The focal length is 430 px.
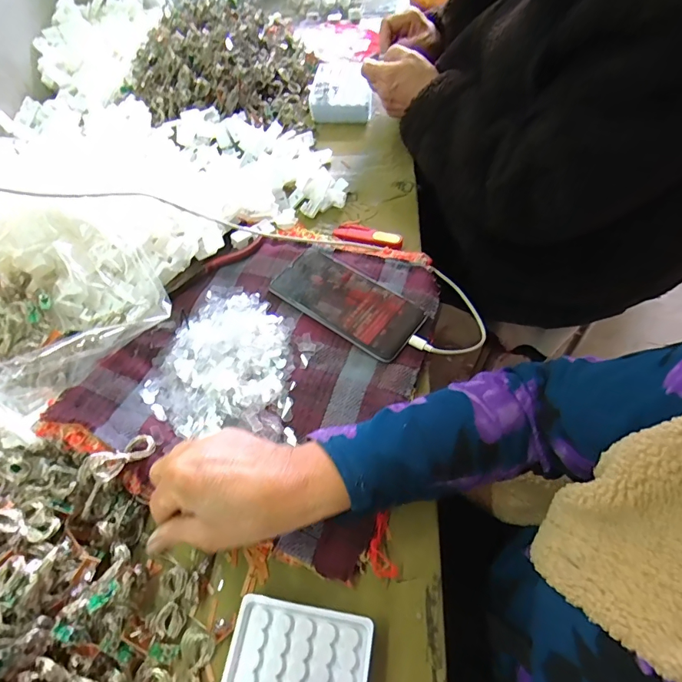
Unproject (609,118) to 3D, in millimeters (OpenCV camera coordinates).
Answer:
(256, -212, 411)

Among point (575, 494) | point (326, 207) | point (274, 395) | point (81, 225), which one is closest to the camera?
point (575, 494)

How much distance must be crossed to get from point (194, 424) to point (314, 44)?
0.773m

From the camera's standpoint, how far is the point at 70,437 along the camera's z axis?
34.0 centimetres

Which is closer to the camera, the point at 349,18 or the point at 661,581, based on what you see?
the point at 661,581

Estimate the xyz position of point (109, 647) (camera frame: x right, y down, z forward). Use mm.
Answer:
(-156, 207, 291)

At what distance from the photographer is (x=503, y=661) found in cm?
36.3

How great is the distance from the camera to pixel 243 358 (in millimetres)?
415

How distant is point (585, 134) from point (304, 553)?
0.472m

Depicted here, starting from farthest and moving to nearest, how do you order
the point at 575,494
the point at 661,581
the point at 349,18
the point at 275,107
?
1. the point at 349,18
2. the point at 275,107
3. the point at 575,494
4. the point at 661,581

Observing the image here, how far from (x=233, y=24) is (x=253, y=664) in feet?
2.730

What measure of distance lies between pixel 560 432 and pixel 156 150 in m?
0.579

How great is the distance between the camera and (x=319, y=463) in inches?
11.57

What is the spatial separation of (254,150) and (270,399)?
399 mm

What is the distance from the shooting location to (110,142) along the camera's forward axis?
578mm

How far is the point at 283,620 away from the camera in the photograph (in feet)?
0.987

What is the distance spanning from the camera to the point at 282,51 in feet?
2.442

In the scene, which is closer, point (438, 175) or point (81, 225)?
point (81, 225)

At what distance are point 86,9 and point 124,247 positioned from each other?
680mm

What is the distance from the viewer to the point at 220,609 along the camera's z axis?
32.2cm

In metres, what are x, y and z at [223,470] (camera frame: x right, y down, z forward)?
(-0.077, 0.084, 0.281)

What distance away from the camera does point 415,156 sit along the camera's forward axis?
0.608m

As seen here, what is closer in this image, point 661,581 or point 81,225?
point 661,581
